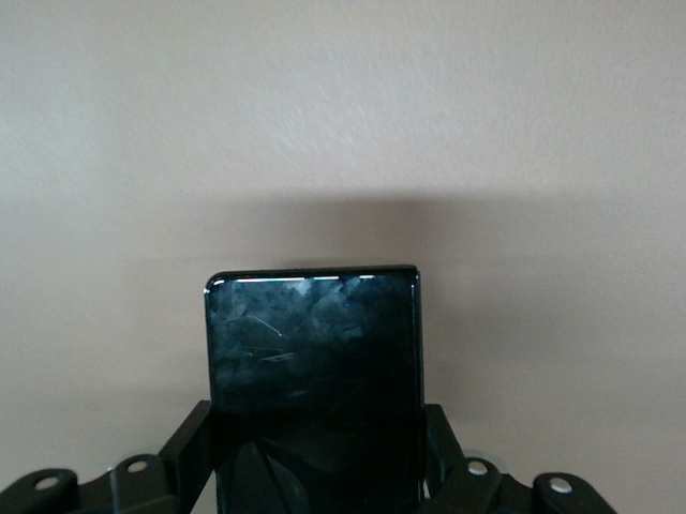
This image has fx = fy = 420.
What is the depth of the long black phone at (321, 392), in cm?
14.1
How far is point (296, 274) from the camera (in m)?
0.136
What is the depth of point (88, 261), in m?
0.206
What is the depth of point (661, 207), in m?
0.180
